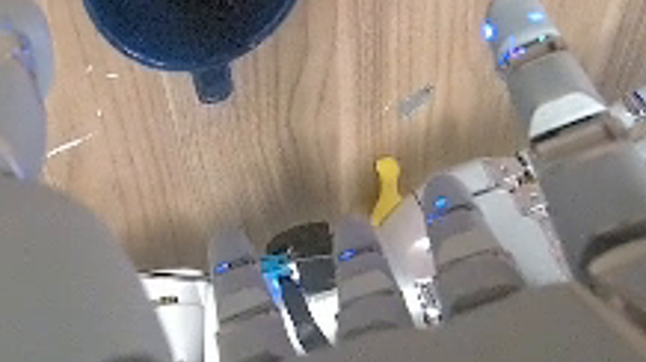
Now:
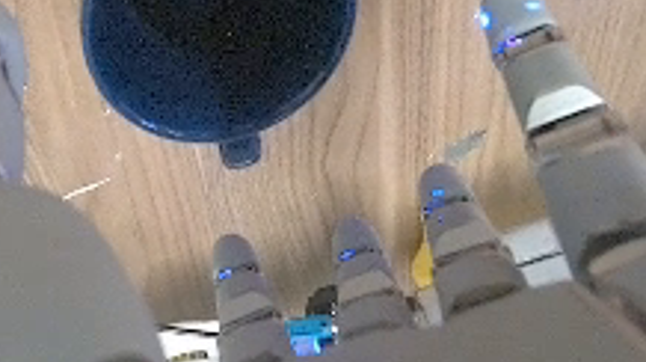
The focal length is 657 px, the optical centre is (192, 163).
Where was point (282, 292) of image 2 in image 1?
[253, 247]
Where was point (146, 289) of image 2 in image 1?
[125, 243]
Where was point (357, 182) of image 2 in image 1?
[318, 138]
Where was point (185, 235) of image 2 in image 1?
[161, 192]
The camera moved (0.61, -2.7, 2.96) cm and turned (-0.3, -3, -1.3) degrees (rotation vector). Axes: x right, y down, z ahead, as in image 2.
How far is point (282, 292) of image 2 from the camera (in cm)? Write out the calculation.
Same point in image 1: (253, 247)
Lens distortion: small, but non-square pixels can throw off triangulation
Depth ≈ 47.0 cm
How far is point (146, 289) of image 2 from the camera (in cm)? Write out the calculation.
Same point in image 1: (125, 243)
Lens distortion: small, but non-square pixels can throw off triangulation
Depth ≈ 44.7 cm
